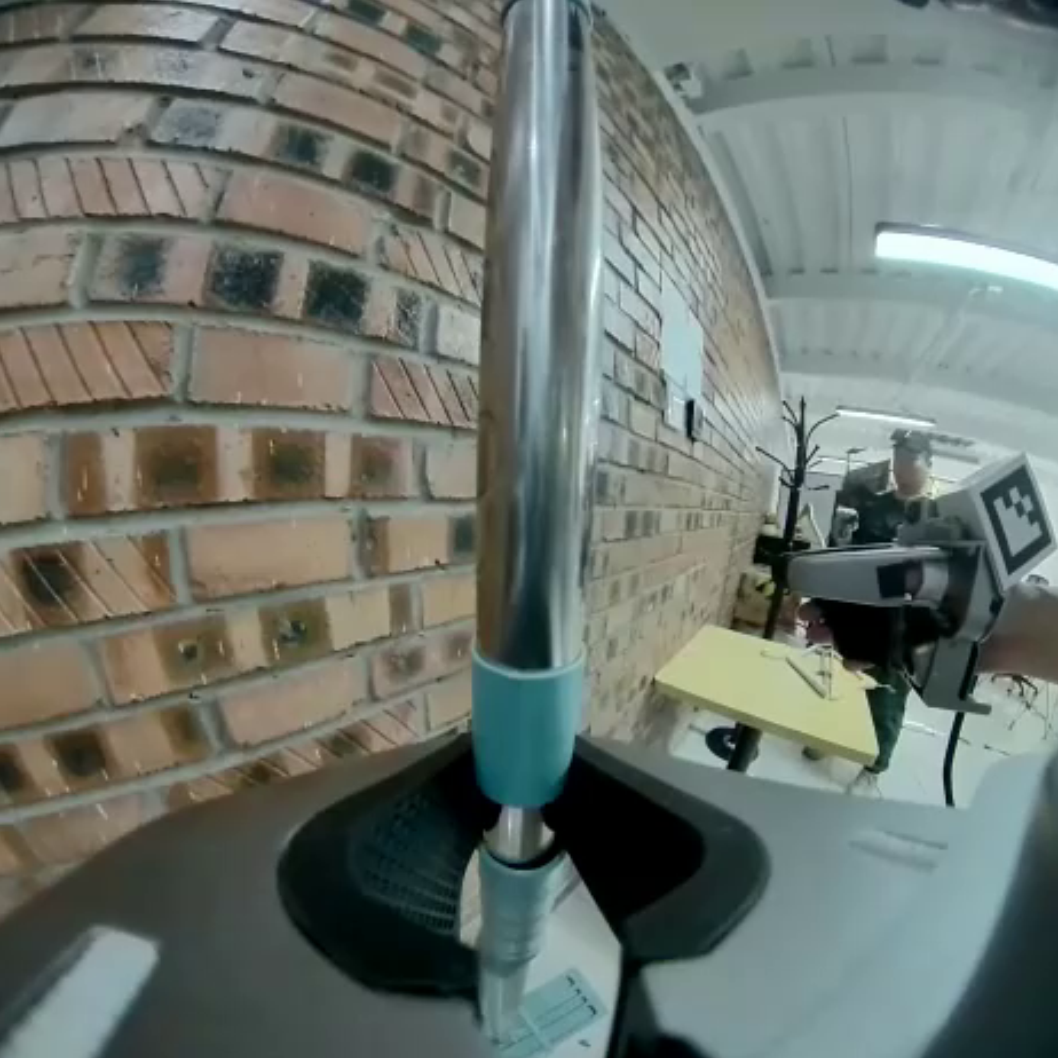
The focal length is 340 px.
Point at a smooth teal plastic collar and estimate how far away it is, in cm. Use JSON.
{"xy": [525, 724], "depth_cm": 7.0}
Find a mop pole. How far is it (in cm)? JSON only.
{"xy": [539, 340], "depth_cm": 5.2}
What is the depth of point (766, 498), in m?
2.351
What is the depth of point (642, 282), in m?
0.468
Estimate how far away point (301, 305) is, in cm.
17.6
